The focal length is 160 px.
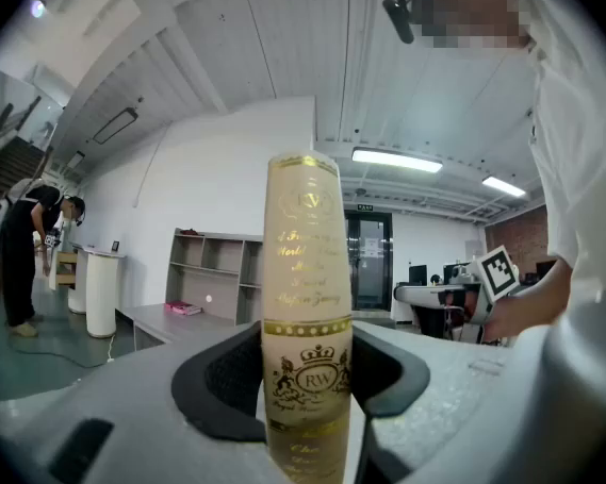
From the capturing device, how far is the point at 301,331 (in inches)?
2.96

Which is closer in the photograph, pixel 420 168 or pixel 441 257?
pixel 420 168

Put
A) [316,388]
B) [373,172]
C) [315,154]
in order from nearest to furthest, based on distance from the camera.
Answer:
[316,388] → [315,154] → [373,172]

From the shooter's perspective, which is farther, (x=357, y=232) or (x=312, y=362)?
(x=357, y=232)

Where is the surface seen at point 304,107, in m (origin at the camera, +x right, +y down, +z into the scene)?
(0.010, -1.369, 1.363)

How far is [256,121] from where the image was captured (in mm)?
1372

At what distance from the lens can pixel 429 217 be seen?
3.667 meters

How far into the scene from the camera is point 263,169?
123.6 centimetres

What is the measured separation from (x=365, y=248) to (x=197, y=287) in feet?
11.806

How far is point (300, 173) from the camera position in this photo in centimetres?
9.5

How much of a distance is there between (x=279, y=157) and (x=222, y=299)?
1204mm

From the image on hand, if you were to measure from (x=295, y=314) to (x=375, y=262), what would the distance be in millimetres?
4063

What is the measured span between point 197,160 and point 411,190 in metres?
3.484

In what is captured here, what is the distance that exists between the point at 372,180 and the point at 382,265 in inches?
82.45

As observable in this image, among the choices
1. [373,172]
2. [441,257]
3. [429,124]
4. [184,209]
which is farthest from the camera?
[441,257]

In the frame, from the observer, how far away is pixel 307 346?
0.241ft

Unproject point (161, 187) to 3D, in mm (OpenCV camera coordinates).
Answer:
(-1488, -580, 1324)

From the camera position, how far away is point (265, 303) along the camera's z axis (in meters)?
0.086

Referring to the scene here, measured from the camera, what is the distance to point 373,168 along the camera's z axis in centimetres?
251.1

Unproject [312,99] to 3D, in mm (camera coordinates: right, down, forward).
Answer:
(101, -1525, 1386)

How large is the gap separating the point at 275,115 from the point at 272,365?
1.890 metres

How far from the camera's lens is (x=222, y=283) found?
3.518 feet

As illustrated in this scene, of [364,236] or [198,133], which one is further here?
[364,236]
